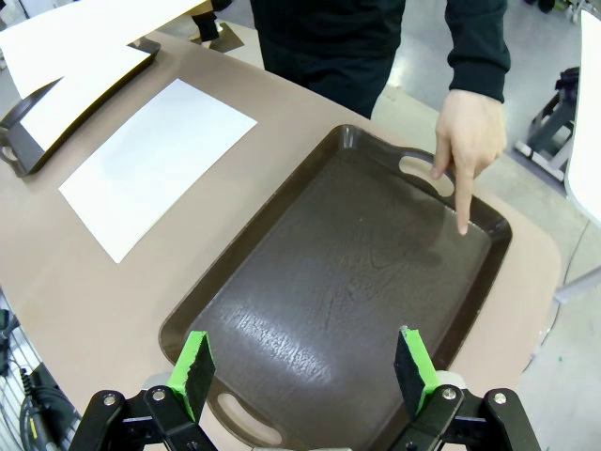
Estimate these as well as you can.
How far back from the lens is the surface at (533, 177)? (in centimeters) About 154.6 centimetres
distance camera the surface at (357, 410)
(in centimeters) About 33.3 centimetres
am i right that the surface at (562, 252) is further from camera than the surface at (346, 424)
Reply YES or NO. YES
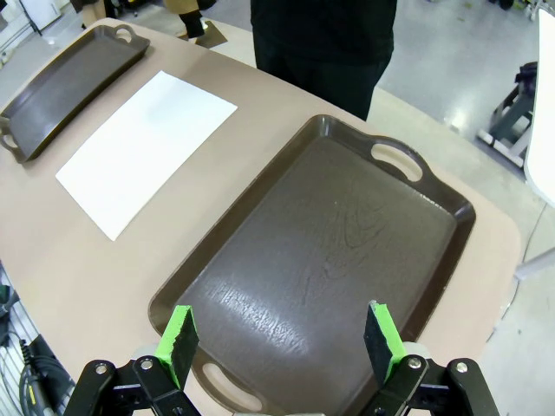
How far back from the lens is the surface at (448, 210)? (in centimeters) About 40.8 centimetres
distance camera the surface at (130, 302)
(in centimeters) About 37.9 centimetres
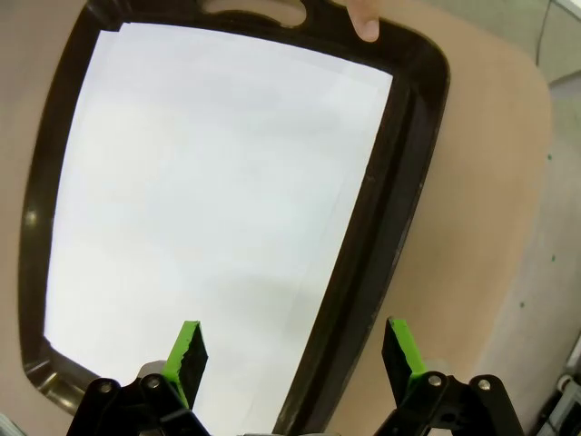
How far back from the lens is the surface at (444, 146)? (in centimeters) About 20.2 centimetres
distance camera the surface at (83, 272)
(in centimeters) About 23.1 centimetres
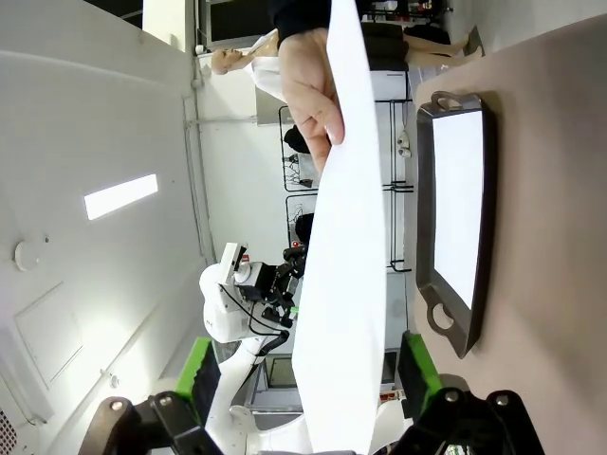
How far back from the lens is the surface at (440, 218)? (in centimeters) About 60.6 centimetres
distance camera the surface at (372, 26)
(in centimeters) About 181.6 centimetres
